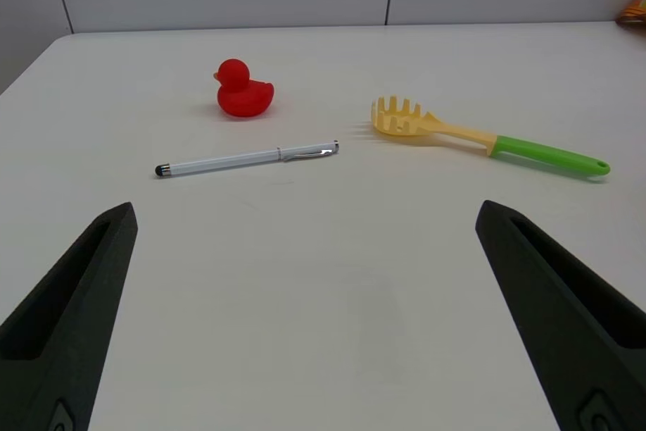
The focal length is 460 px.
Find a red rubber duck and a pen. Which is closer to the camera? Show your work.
Red rubber duck: at (242, 91), depth ≈ 39.1 cm
Pen: at (248, 159), depth ≈ 34.3 cm
Compare the depths: 34.3 < 39.1
Closer: pen
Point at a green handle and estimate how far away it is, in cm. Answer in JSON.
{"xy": [544, 155], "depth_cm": 32.6}
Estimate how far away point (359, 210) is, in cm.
30.2
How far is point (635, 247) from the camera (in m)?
0.270
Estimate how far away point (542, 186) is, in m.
0.317
